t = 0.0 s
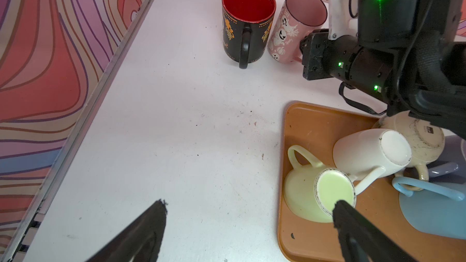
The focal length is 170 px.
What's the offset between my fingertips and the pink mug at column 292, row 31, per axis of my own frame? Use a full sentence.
Your fingertips get to the pink mug at column 292, row 31 if you move the hand 3.3 in to the right, 2.7 in up and 12.0 in forward.
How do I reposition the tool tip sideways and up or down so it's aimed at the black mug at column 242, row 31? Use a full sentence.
To face the black mug at column 242, row 31 head-on, the hand should translate 0.5 in to the left and 2.8 in up.
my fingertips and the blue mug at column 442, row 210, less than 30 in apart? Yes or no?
yes
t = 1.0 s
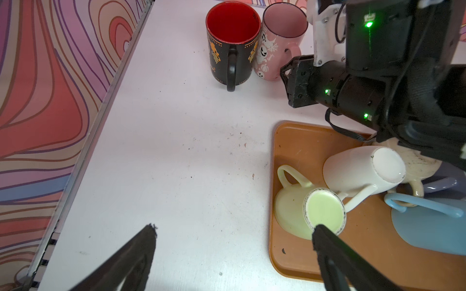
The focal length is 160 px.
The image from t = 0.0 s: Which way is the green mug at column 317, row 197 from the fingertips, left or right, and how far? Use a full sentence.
The off-center distance of the green mug at column 317, row 197 from the gripper centerline is 3.4 in to the right.
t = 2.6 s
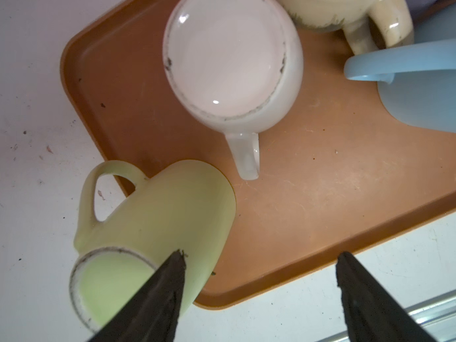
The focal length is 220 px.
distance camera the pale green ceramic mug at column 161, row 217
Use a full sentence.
From the viewpoint of this photo, the pale green ceramic mug at column 161, row 217 is 5.0 in away.
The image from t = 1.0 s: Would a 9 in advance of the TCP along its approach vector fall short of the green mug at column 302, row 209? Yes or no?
no
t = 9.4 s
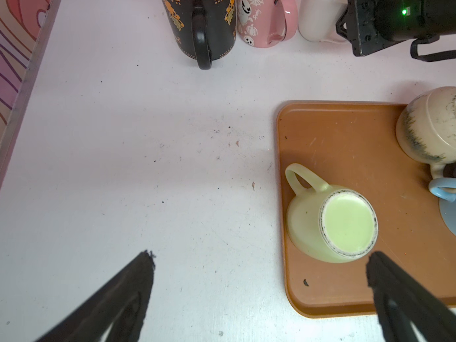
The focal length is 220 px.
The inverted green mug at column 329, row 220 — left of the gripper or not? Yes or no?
no
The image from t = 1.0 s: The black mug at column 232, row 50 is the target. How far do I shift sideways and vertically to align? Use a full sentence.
You point straight at the black mug at column 232, row 50 after moving 0.1 in to the left and 3.7 in up.
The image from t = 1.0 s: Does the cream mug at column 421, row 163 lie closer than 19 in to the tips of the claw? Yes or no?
yes
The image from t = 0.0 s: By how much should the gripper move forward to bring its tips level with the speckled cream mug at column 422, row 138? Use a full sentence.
Along where the gripper points, the separation between its tips and the speckled cream mug at column 422, row 138 is 7.2 in.
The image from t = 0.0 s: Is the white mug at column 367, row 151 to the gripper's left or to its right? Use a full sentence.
In the photo, the white mug at column 367, row 151 is found to the right of the gripper.
